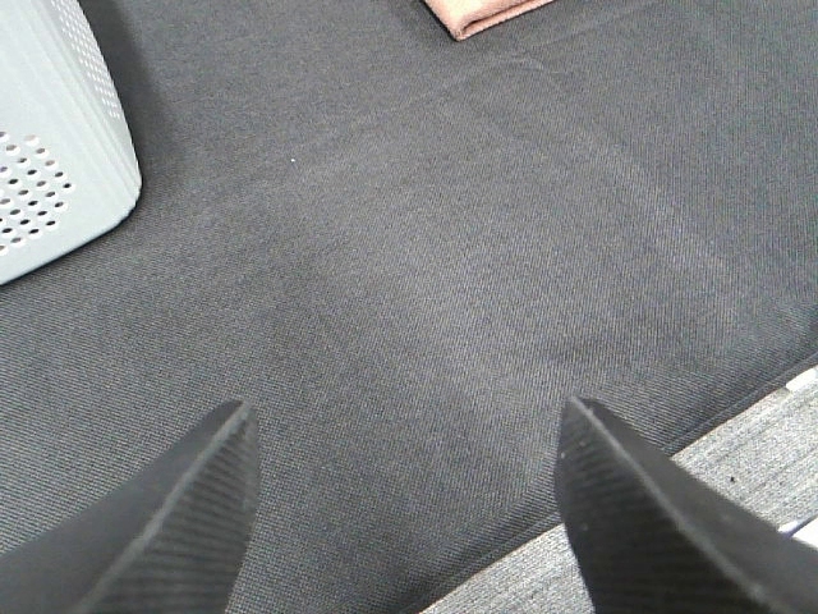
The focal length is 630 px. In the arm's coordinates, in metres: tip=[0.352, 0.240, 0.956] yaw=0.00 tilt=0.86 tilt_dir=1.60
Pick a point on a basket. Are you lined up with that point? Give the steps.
Basket: pixel (58, 142)
Going straight down, the gripper lands at: (408, 555)
Offset right in the image: about -0.188 m
Offset up in the image: about 0.196 m
Image right, in the arm's axes = (cos(yaw), sin(yaw)) = (cos(0.00), sin(0.00)) = (1.000, 0.000)
Image up, in the arm's axes = (-sin(yaw), cos(yaw)) = (0.000, 1.000)
Move = offset right * image right + offset up * image up = -0.188 * (1.000, 0.000) + 0.196 * (0.000, 1.000) = (-0.188, 0.196) m
New position = tip + move = (0.352, 0.240) + (-0.188, 0.196) = (0.164, 0.436) m
Distance to move = sqrt((-0.188)^2 + 0.196^2) = 0.272 m
Lined up (within 0.02 m)? 0.272 >= 0.02, so no
